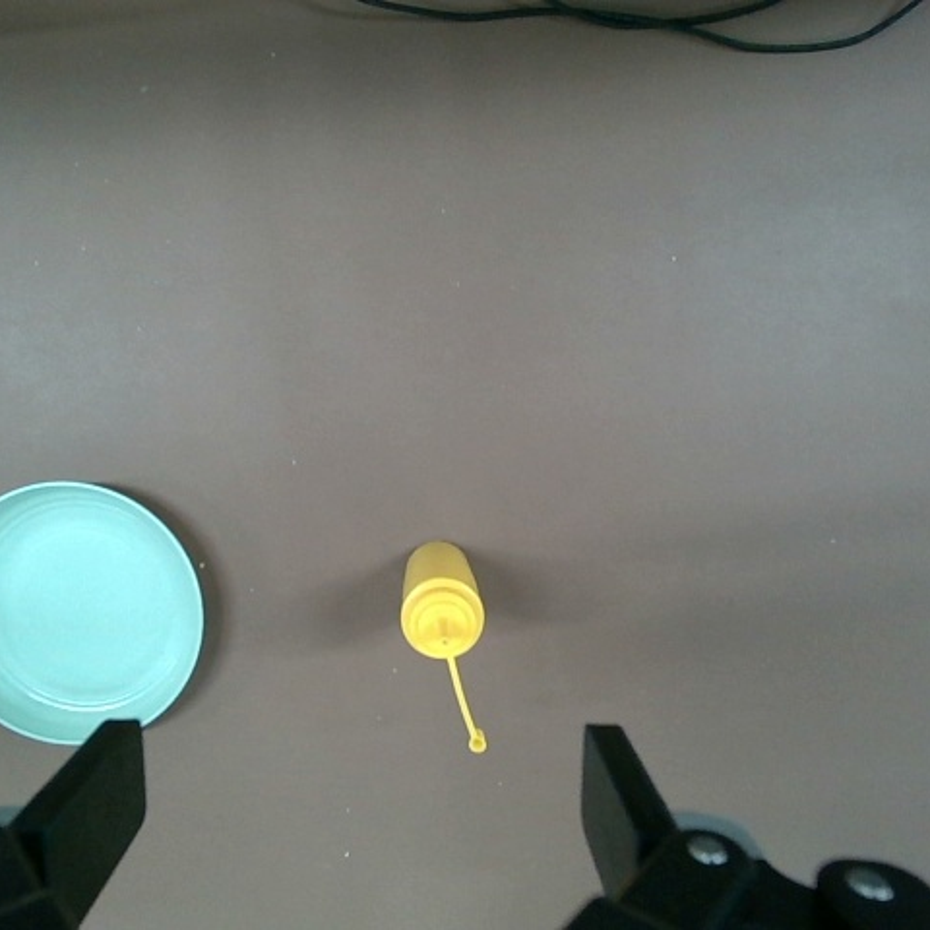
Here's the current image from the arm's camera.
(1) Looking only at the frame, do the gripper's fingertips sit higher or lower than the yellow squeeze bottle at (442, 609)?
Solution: Lower.
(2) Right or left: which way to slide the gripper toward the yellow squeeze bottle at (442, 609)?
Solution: Right.
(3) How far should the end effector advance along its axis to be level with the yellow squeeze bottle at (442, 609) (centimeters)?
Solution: Around 25.1 cm.
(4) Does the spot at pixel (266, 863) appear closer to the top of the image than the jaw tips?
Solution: No.
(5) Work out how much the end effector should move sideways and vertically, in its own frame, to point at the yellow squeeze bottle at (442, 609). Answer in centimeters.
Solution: 2.6 cm to the right; 4.8 cm down.
